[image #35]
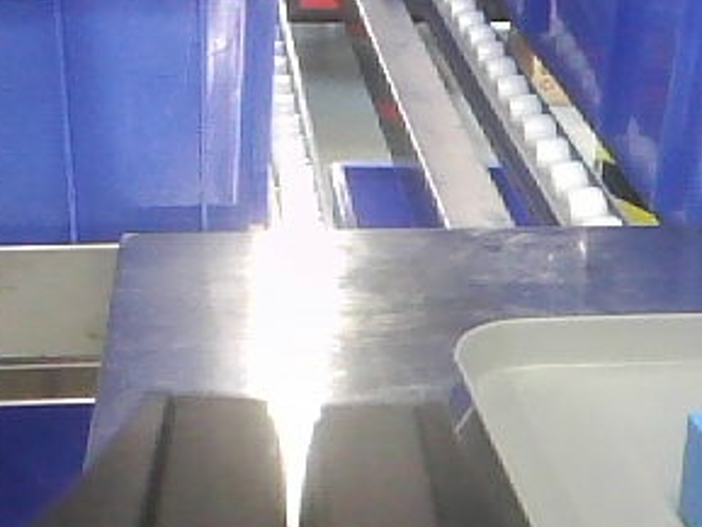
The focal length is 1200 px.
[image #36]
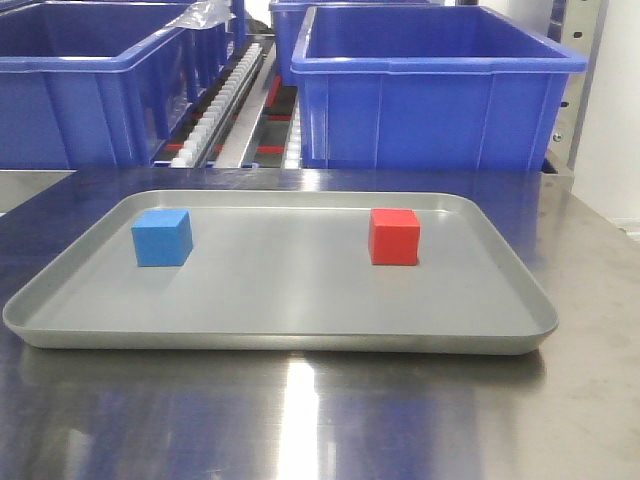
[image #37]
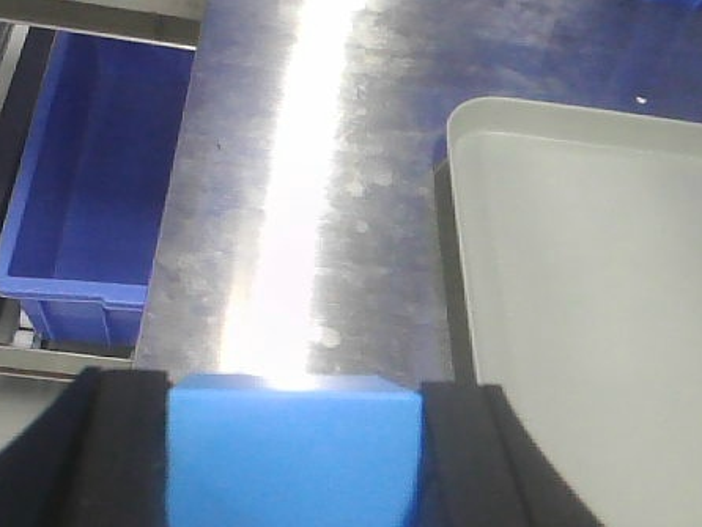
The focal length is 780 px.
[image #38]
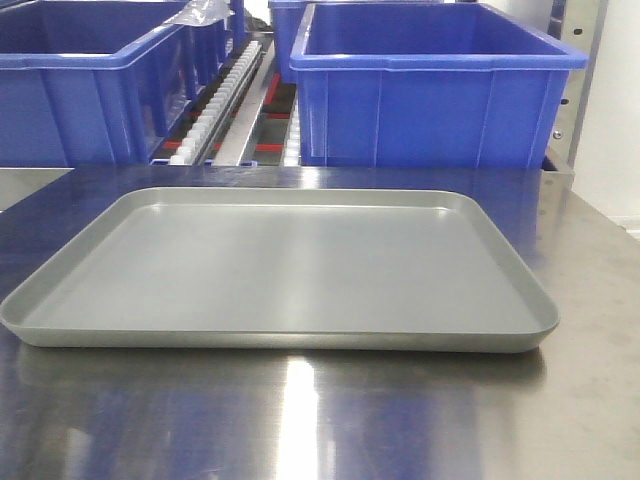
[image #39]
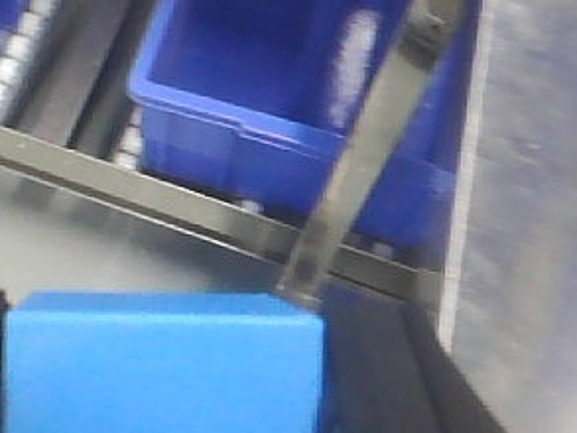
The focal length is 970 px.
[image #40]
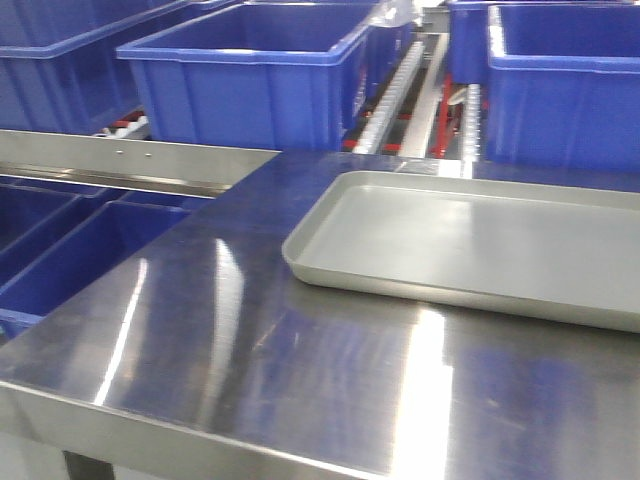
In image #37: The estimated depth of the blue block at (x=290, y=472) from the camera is 4.1 inches.
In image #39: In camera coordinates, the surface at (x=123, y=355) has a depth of 4.1 inches.
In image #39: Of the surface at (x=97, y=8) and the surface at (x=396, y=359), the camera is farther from the surface at (x=97, y=8).
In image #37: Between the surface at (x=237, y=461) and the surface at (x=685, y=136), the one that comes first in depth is the surface at (x=237, y=461).
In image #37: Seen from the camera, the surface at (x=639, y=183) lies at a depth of 15.6 inches.
